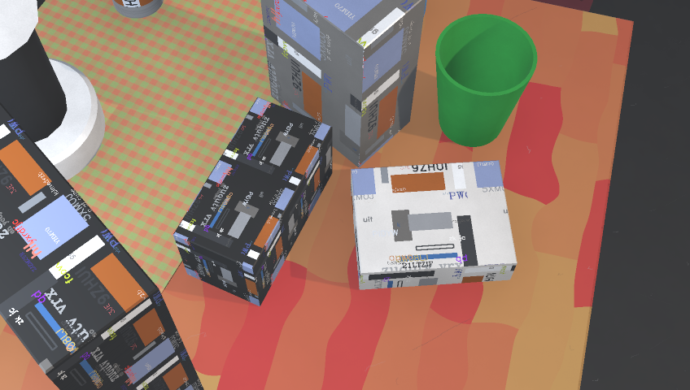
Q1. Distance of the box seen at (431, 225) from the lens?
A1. ~679 millimeters.

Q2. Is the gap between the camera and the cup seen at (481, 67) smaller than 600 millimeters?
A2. Nope.

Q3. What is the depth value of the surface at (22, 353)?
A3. ~664 millimeters.

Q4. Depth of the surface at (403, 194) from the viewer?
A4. ~691 millimeters.

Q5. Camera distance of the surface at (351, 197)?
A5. ~718 millimeters.

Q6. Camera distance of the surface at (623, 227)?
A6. ~1487 millimeters.

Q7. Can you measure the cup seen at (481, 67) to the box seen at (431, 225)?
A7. ~149 millimeters.

